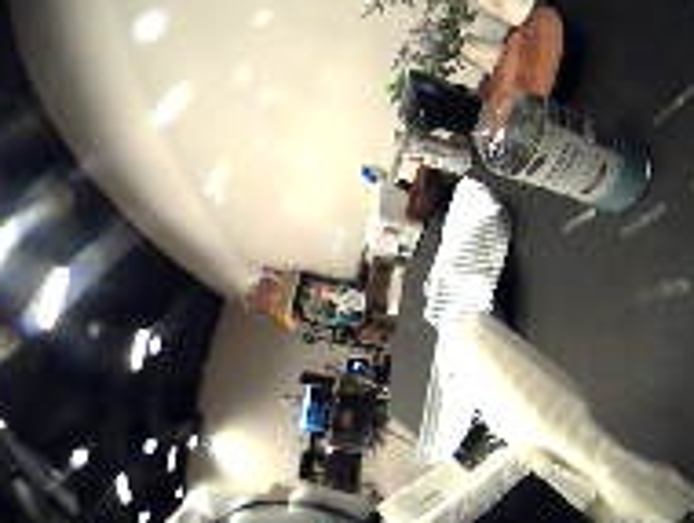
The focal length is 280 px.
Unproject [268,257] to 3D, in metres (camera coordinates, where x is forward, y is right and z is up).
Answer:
(2.758, -0.761, 0.018)

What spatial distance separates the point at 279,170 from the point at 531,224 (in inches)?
52.72

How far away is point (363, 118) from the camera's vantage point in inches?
38.43

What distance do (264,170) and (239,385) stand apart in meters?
5.39

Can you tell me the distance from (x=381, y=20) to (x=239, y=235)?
217.7 cm

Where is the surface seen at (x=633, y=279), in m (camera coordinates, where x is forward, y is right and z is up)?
(0.154, 0.229, -0.032)

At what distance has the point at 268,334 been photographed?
602.2 cm

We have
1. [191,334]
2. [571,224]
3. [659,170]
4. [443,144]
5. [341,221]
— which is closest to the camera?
[659,170]

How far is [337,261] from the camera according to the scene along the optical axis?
235.3cm

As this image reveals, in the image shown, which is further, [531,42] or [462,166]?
[462,166]

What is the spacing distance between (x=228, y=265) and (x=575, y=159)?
148.95 inches

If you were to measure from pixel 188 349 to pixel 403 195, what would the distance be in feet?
19.06

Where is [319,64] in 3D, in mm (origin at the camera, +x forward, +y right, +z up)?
(804, -127, 654)

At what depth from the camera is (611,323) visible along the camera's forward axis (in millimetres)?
174

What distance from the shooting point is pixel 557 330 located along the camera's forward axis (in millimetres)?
249

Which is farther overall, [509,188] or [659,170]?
[509,188]

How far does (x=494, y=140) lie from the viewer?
159mm

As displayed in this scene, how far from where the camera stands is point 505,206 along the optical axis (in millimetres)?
401

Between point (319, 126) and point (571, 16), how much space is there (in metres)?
1.00

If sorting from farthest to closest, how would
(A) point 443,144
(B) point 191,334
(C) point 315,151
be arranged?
(B) point 191,334 → (C) point 315,151 → (A) point 443,144

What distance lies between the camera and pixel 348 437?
14.942ft

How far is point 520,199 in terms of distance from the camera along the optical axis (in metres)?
0.36

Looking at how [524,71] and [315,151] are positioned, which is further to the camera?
[315,151]
